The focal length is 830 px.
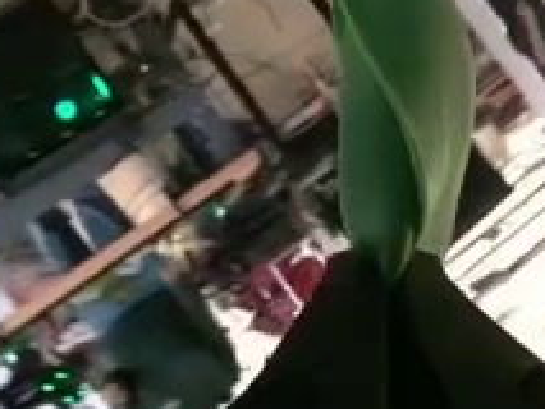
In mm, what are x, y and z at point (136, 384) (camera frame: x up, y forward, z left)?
(-628, 2981, 471)

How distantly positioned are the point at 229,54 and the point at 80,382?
150.1 cm

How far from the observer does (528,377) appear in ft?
0.23

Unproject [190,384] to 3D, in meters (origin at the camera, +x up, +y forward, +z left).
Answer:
(-0.642, 3.038, 0.289)

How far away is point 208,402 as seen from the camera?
3.06 m

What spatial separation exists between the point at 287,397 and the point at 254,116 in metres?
3.15

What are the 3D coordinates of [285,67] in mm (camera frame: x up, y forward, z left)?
(625, 3762, -62)

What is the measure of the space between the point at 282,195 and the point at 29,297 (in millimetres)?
1074

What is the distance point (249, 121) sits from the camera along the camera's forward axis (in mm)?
3184

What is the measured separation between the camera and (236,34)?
11.930 ft

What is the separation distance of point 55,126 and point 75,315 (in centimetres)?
70.6

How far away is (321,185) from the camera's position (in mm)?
3379

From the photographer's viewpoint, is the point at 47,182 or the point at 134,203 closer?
the point at 47,182

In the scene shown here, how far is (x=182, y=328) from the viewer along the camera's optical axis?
303.5 centimetres

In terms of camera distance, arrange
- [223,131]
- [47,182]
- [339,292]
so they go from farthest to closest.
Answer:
[223,131] > [47,182] > [339,292]

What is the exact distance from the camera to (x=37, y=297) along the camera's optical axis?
2.75 meters

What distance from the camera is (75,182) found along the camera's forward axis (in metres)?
2.82

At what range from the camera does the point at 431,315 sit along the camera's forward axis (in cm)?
8.6

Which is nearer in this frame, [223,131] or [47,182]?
[47,182]

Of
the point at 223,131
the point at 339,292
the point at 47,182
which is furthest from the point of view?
the point at 223,131

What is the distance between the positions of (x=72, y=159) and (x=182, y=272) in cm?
68.4
